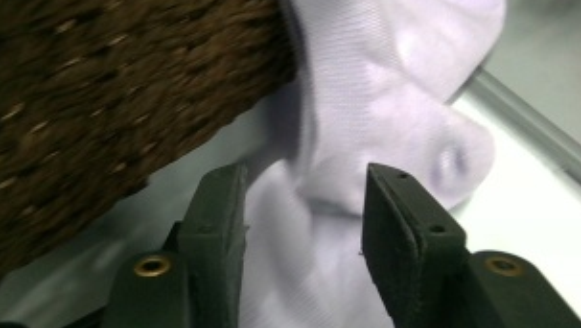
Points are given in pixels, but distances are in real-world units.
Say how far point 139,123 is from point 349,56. 0.062 m
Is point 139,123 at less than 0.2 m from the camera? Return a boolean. true
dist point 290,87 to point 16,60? 0.115 m
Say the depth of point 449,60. 0.178 m
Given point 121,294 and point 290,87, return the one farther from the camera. point 290,87
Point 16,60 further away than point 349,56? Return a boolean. false
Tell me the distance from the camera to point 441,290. 0.075 m
